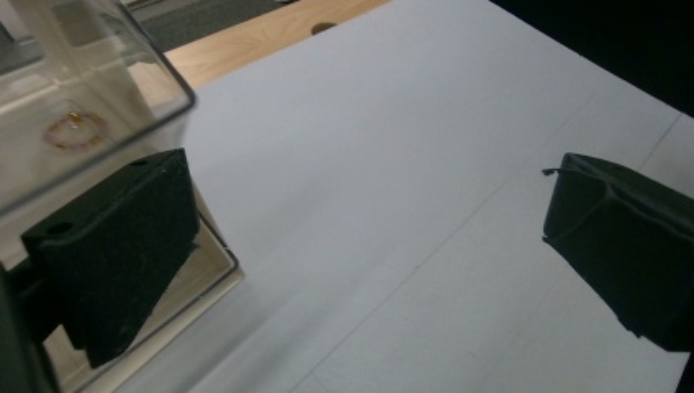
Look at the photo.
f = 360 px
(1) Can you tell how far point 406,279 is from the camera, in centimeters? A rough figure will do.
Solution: 30
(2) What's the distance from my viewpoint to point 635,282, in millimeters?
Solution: 66
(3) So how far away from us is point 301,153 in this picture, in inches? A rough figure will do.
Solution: 14
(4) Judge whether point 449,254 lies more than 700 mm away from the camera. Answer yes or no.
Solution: no
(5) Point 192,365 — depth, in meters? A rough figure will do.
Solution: 0.25
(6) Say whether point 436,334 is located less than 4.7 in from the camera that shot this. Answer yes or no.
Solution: no
